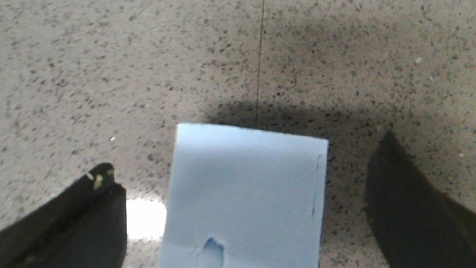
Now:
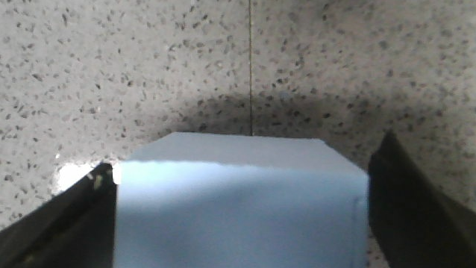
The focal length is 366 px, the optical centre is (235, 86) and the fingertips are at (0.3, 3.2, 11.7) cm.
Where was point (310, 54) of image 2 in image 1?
[301, 76]
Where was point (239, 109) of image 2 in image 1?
[248, 112]
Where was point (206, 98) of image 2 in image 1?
[224, 103]
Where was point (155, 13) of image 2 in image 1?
[194, 40]
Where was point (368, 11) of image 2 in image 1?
[343, 49]
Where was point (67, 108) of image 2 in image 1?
[124, 103]
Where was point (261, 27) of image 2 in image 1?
[268, 55]
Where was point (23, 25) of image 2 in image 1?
[99, 42]
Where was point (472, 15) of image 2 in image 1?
[417, 57]
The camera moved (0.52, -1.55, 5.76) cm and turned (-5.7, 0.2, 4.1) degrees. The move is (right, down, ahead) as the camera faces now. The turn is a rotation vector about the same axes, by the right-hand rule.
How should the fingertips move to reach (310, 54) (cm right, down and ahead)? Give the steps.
Match in image 1: (301, 76)
Lens distortion: small
With the camera's turn undone = (301, 76) rotated by (5.7, -0.2, -4.1) degrees = (298, 35)
Shift in y = 35 - 54 = -19 px
Pixels from centre = 35 - 86 = -51 px
Depth = (focal length * move down - pixels from centre * move ahead) / shift = (366 * (-1.55) - (-51) * 5.76) / (-19) = (-567.3 - (-293.76)) / (-19) = -273.54 / (-19) = 14.4 cm
Right of the camera = (x - centre x) * depth / focal length = (310 - 235) * 14.4 / 366 = 3.0 cm
Down from the camera = (y - centre y) * depth / focal length = (54 - 86) * 14.4 / 366 = -1.3 cm
Offset = (right, down, depth) - fingertips = (3.0, -1.3, 14.4) - (0.3, 3.2, 11.7) = (2.7, -4.5, 2.7) cm
Between the fingers? no
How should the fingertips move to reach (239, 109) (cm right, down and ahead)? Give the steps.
Match in image 1: (248, 112)
Lens distortion: small
With the camera's turn undone = (248, 112) rotated by (5.7, -0.2, -4.1) degrees = (247, 75)
Shift in y = 75 - 109 = -34 px
Pixels from centre = 75 - 86 = -11 px
Depth = (focal length * move down - pixels from centre * move ahead) / shift = (366 * (-1.55) - (-11) * 5.76) / (-34) = (-567.3 - (-63.36)) / (-34) = -503.94 / (-34) = 14.8 cm
Right of the camera = (x - centre x) * depth / focal length = (239 - 235) * 14.8 / 366 = 0.2 cm
Down from the camera = (y - centre y) * depth / focal length = (109 - 86) * 14.8 / 366 = 0.9 cm
Offset = (right, down, depth) - fingertips = (0.2, 0.9, 14.8) - (0.3, 3.2, 11.7) = (-0.1, -2.3, 3.1) cm
Between the fingers? no
